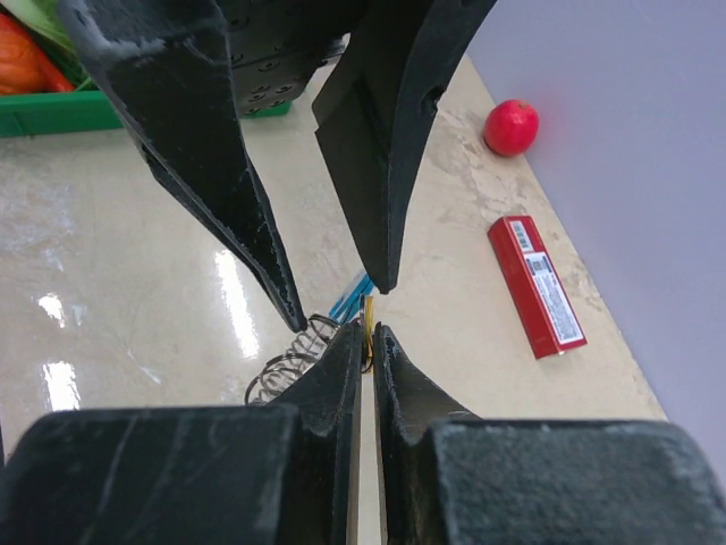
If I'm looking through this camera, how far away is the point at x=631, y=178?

About 56.8 centimeters.

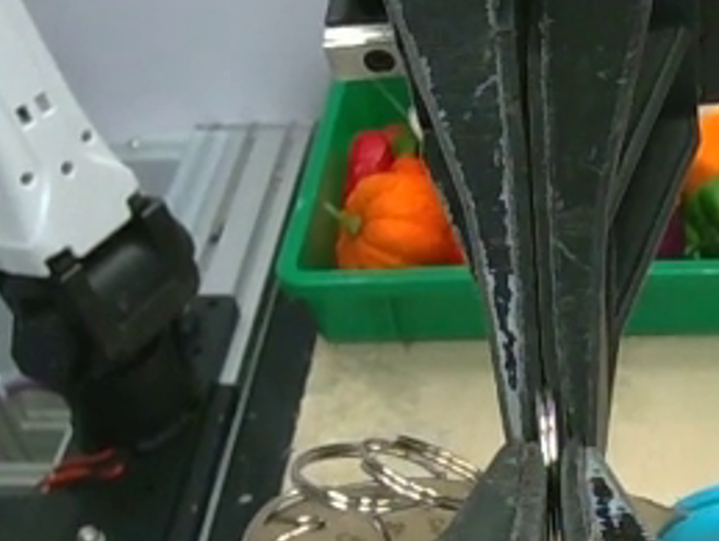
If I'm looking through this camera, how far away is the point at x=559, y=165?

About 14.8 centimeters.

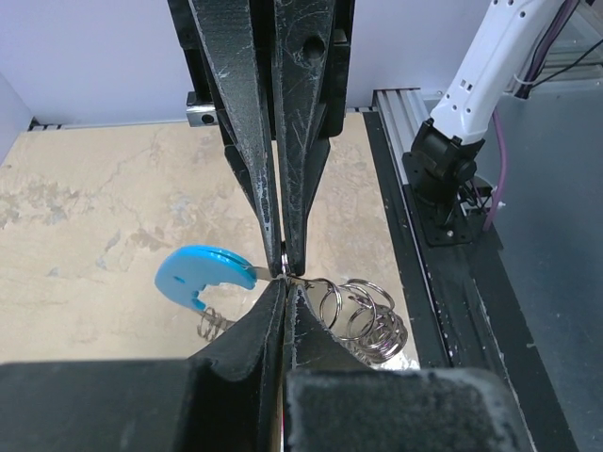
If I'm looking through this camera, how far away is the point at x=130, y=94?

About 75.4 centimeters.

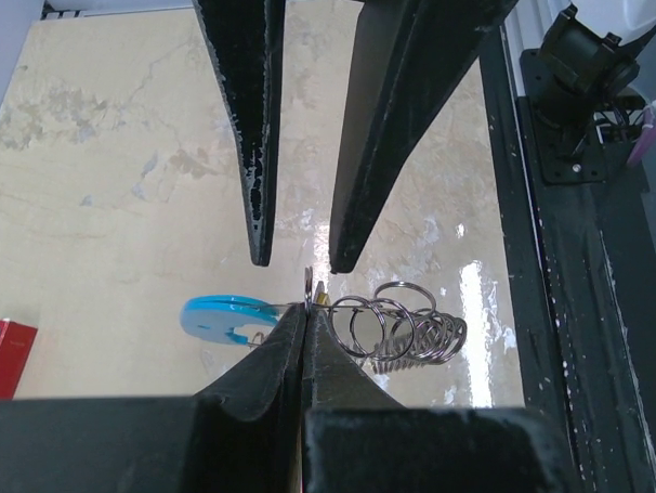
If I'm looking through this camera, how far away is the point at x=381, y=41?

About 8.3 centimeters.

